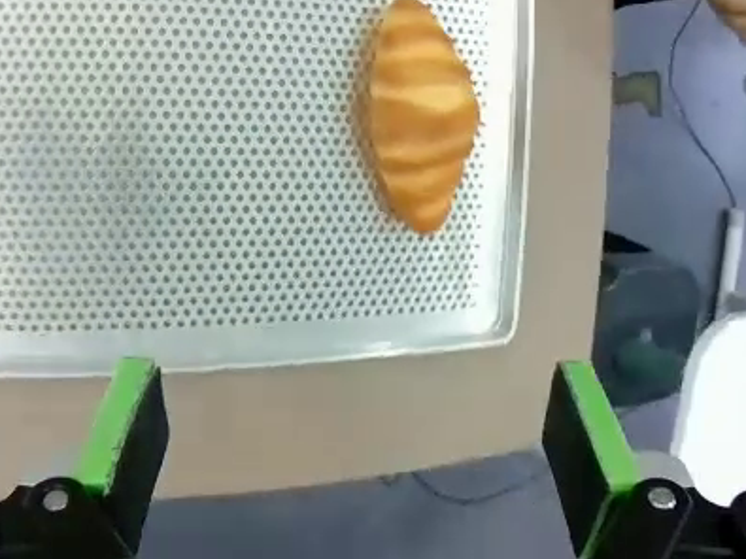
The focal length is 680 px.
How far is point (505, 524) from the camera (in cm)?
160.8
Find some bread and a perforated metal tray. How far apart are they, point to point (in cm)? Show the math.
Bread: pixel (422, 108), depth ~ 39.2 cm
Perforated metal tray: pixel (133, 174), depth ~ 38.7 cm
Difference across the image ~ 17.3 cm
Depth difference = 39.2 - 38.7 = 0.5 cm
Straight-line distance = sqrt(difference across the image**2 + depth difference**2) = sqrt(17.3**2 + 0.5**2) = 17.3 cm
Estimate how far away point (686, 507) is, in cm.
8.6
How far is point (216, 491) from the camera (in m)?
0.426
